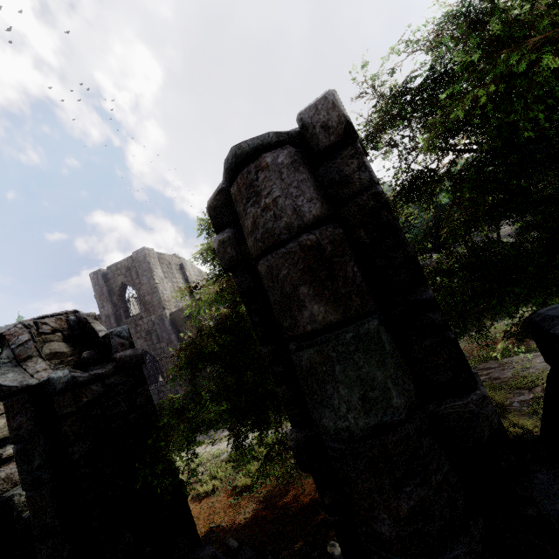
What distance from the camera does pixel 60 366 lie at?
4.57 meters

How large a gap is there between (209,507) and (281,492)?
2.48 metres

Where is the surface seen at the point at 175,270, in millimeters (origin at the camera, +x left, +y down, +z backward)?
(10036, -882, -26875)

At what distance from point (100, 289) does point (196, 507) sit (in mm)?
20771

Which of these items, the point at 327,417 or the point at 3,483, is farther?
the point at 3,483

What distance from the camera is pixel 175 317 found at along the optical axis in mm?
22547

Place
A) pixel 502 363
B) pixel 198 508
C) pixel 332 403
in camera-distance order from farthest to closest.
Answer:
pixel 502 363, pixel 198 508, pixel 332 403

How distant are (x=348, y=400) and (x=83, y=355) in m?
4.98

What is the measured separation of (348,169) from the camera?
1838 mm

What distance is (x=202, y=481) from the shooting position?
992 centimetres

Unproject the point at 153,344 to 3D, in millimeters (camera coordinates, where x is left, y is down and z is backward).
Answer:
(10337, 5329, -22891)

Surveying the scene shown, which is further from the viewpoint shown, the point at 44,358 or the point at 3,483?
the point at 3,483

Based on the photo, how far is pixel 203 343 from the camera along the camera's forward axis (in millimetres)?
5137

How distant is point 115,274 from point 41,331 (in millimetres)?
21846

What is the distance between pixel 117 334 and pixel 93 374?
2.67 ft

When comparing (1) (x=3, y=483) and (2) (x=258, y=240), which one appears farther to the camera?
(1) (x=3, y=483)

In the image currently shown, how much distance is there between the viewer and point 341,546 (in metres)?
2.02

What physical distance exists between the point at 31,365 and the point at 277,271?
459 centimetres

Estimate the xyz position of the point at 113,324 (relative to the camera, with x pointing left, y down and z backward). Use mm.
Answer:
(13962, 3774, -23453)

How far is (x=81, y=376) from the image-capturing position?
13.4 ft

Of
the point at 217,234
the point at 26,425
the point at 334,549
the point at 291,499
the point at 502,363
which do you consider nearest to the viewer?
the point at 217,234

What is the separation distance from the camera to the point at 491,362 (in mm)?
10734

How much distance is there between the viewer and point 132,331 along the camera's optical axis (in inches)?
921
